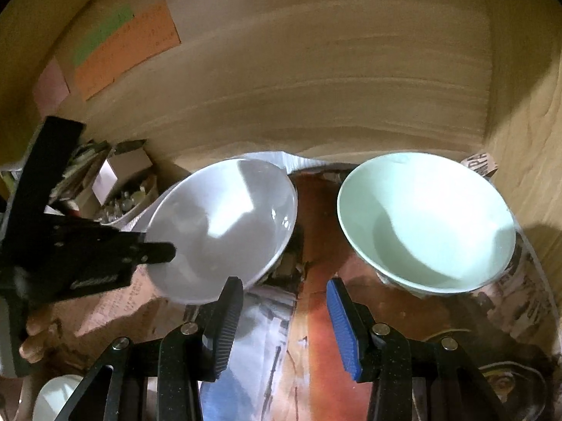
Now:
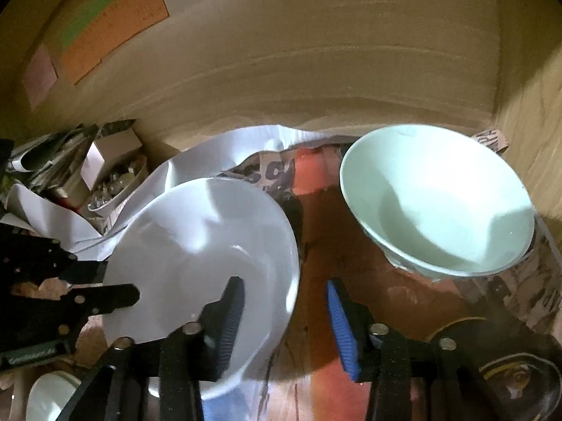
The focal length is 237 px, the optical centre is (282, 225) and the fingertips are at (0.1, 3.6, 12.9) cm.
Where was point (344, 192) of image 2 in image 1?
[341, 217]
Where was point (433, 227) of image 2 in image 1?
[423, 248]
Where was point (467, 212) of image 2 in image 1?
[455, 235]
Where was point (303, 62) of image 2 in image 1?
[305, 93]
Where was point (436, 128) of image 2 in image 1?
[428, 154]
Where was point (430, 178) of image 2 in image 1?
[422, 203]
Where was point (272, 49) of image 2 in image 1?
[277, 80]
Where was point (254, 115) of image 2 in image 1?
[260, 142]
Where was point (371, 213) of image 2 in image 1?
[365, 236]
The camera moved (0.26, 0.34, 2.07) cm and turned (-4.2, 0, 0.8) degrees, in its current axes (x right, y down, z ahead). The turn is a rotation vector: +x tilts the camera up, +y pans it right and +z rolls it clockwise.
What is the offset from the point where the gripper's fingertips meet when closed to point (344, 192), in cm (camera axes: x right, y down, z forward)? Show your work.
Same point in image 1: (341, 217)
Lens distortion: small
Corrected for the turn = (341, 217) rotated by (4.2, 0, -0.8) degrees = (341, 199)
Parallax in y = 199 - 192 = 7 px, too small to triangulate
Depth by eye: about 13.6 cm
Right of the camera: about 3.7 cm
Down from the camera: about -2.0 cm
Offset = (right, down, depth) - fingertips = (3.7, -2.0, 13.6) - (0.1, 3.6, 12.9) = (3.6, -5.6, 0.7) cm
Between the fingers? no
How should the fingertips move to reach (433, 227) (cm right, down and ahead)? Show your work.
Same point in image 1: (423, 248)
Lens distortion: too large to triangulate
Depth by eye: about 16.0 cm
Right of the camera: about 12.0 cm
Down from the camera: about 0.2 cm
Offset = (right, down, depth) - fingertips = (12.0, 0.2, 16.0) - (0.1, 3.6, 12.9) = (11.9, -3.4, 3.1) cm
Between the fingers? no
